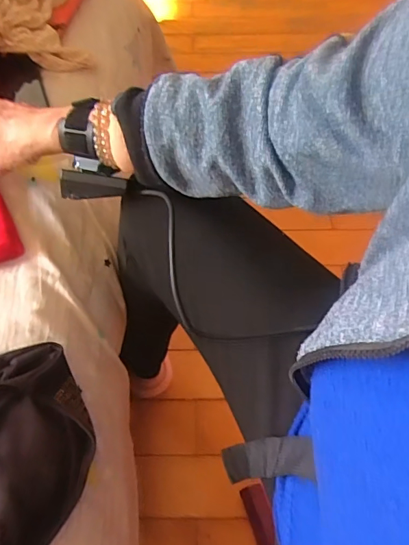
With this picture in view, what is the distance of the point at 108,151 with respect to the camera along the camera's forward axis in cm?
41.9

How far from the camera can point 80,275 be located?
1.730 feet

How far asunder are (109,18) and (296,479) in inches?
31.41

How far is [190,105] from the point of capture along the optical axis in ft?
1.214

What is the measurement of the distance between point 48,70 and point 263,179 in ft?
1.507

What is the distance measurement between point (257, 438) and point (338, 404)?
0.210 metres

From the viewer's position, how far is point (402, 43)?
0.785 ft

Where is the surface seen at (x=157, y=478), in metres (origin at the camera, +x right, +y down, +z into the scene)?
(-0.076, 0.327, 0.755)

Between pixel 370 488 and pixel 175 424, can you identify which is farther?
pixel 175 424

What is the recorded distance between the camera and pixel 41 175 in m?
0.559

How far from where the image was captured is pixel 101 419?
18.86 inches

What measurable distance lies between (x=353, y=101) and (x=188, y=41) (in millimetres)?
1326

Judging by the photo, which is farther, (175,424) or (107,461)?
(175,424)

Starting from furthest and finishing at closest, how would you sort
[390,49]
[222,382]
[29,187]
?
1. [29,187]
2. [222,382]
3. [390,49]

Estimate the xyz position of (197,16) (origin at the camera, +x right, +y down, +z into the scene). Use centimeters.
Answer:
(-2.3, -84.0, 150.9)

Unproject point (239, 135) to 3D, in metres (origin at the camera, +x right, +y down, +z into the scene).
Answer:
(0.027, -0.107, 0.363)

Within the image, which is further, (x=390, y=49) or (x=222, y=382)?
(x=222, y=382)

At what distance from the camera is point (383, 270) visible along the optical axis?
0.763 feet

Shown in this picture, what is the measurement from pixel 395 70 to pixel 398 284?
113 millimetres

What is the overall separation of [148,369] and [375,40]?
597 millimetres

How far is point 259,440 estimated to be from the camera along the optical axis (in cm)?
42.2

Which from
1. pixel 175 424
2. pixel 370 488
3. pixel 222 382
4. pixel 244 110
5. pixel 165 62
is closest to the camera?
pixel 370 488

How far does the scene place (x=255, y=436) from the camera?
429mm
